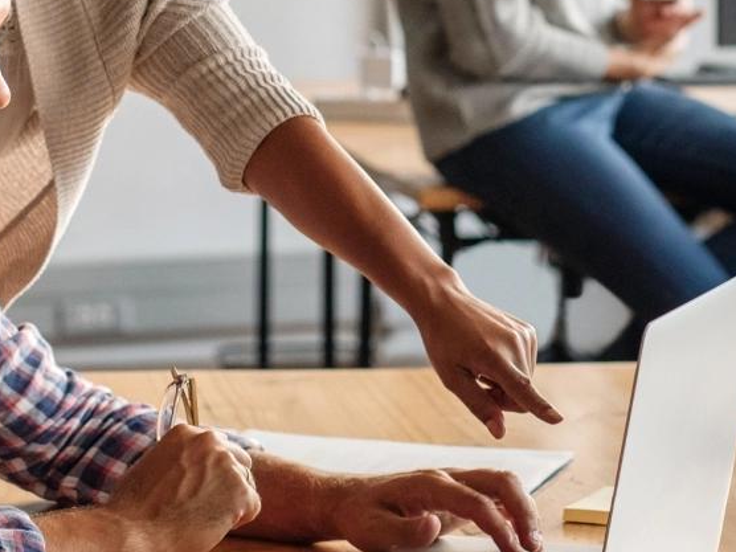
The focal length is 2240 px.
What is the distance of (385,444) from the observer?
6.45 feet

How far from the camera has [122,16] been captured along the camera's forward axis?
2100mm

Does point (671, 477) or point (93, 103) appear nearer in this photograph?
point (671, 477)

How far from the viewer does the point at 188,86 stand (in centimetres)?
211

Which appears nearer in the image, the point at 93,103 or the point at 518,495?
the point at 518,495

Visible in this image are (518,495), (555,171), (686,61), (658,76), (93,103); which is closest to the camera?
(518,495)

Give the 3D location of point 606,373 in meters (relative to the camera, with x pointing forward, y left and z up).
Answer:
(2.29, -0.25, -0.10)

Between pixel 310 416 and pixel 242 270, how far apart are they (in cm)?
417

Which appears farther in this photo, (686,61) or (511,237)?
(686,61)

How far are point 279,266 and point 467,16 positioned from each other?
2.62m

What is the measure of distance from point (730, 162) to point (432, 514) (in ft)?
7.54

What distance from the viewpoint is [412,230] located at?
196 centimetres

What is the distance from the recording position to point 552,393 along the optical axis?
219 cm

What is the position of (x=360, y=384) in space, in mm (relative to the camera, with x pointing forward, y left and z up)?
(2278, 7, -110)

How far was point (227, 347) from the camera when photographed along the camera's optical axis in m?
6.11

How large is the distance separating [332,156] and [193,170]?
4.19 meters

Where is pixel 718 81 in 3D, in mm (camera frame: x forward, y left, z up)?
(4992, -783, 436)

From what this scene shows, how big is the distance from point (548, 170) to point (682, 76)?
1484 millimetres

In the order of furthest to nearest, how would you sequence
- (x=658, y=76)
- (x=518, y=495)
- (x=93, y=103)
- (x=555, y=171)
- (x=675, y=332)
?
(x=658, y=76) > (x=555, y=171) > (x=93, y=103) > (x=518, y=495) > (x=675, y=332)

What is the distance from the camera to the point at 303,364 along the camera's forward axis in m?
6.06

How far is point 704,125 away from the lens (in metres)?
3.89

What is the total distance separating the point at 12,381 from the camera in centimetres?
178

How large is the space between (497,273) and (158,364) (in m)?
0.97
